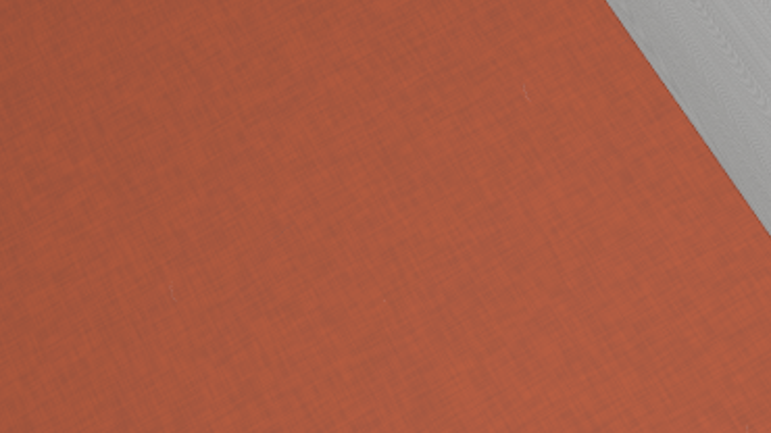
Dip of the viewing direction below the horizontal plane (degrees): 67 deg
